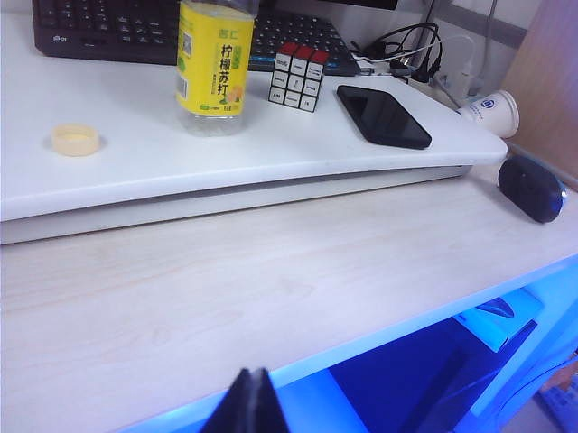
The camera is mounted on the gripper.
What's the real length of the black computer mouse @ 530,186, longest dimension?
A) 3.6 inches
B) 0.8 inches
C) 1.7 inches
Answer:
A) 3.6 inches
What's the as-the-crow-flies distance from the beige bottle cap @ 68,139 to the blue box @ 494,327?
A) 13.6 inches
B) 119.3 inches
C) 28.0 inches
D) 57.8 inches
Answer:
C) 28.0 inches
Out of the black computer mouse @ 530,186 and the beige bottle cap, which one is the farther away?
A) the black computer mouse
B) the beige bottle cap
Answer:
A) the black computer mouse
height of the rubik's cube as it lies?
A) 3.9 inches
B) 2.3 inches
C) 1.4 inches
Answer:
B) 2.3 inches
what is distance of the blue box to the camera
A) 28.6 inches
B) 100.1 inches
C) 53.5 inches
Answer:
A) 28.6 inches
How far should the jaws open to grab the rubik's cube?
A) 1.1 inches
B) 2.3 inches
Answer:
B) 2.3 inches
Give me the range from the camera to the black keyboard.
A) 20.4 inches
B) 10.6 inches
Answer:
A) 20.4 inches
